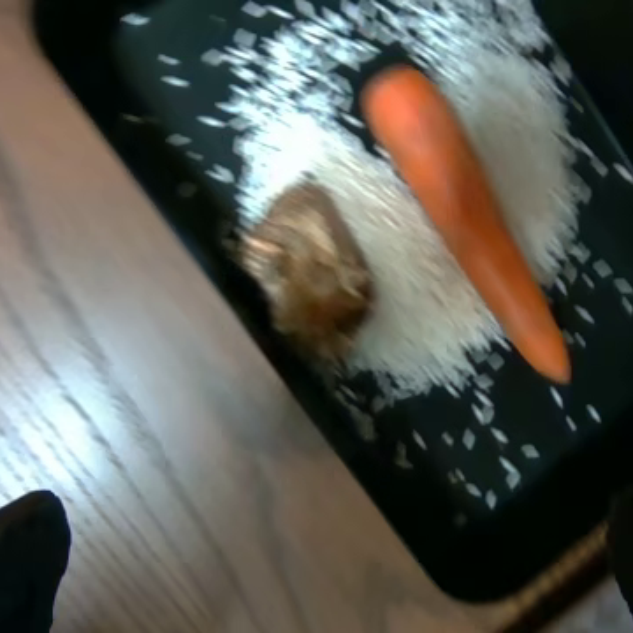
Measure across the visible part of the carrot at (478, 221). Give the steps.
Physical size ≈ 13.3 cm
Opposite edges: (380, 72), (569, 358)
Apparent size = √((569 - 380)² + (358 - 72)²) = 343 px
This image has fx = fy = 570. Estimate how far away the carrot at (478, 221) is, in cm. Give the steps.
Depth = focal length · physical size / apparent size = 570 · 13.3 / 343 = 22.1 cm
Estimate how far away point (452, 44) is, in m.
0.24
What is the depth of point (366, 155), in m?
0.23
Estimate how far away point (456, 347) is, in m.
0.24
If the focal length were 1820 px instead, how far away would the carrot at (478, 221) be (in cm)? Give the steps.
Depth = focal length · physical size / apparent size = 1820 · 13.3 / 343 = 70.6 cm
